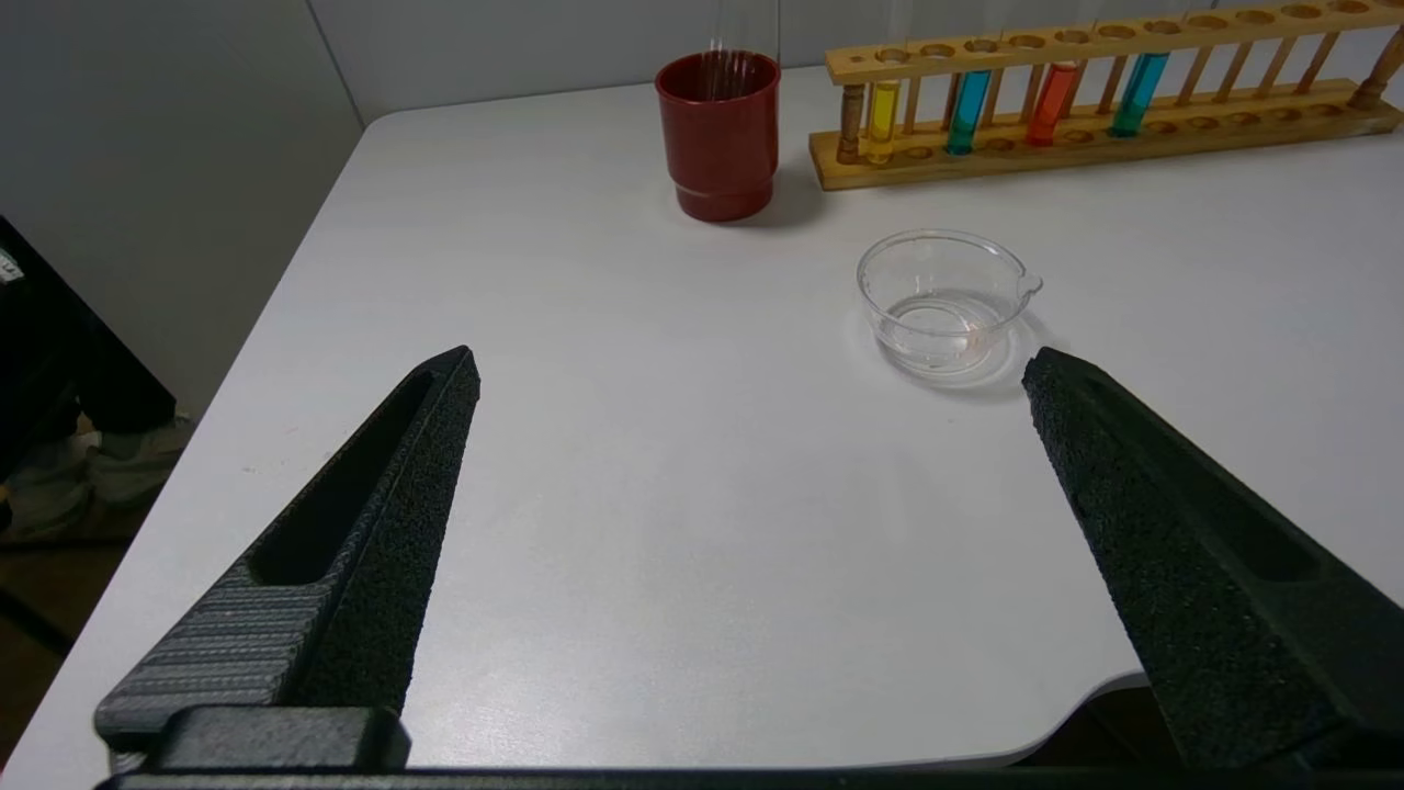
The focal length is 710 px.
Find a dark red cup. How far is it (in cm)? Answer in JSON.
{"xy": [719, 133], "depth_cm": 44.2}
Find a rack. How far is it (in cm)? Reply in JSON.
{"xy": [1269, 113], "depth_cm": 49.8}
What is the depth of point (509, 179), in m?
0.566
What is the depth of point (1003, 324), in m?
0.364
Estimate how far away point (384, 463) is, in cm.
9.3
